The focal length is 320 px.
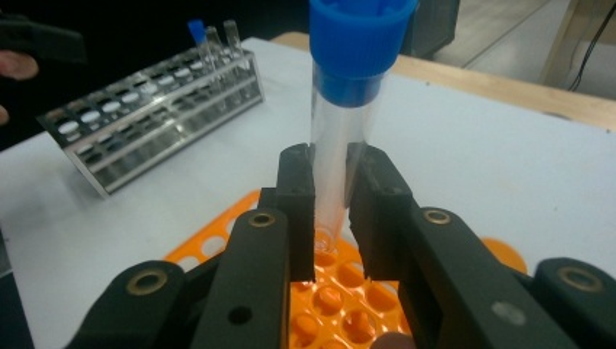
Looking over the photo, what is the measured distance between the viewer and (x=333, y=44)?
5.3cm

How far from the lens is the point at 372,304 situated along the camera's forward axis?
17.9 centimetres

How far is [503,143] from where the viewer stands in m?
0.33

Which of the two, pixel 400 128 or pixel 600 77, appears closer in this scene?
pixel 400 128

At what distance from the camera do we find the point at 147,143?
0.37 metres

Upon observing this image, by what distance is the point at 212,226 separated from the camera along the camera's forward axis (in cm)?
23.6

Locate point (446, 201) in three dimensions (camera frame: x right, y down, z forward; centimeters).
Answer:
(12.7, 2.3, 28.5)

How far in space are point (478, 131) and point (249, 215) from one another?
1.138 feet

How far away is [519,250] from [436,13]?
182.0 cm

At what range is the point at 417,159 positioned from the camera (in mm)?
330

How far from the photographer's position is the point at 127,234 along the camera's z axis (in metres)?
0.31

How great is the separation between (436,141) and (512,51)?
2047 mm

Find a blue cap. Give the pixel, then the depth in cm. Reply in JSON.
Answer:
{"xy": [358, 44], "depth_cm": 5.1}

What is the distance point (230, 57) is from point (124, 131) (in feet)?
0.52

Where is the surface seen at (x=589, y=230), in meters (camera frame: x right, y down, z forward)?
(0.222, 0.043, 0.246)

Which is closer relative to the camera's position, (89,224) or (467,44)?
(89,224)

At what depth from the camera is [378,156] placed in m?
0.10

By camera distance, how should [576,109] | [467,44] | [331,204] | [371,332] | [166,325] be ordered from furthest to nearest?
[467,44] > [576,109] > [371,332] > [331,204] > [166,325]
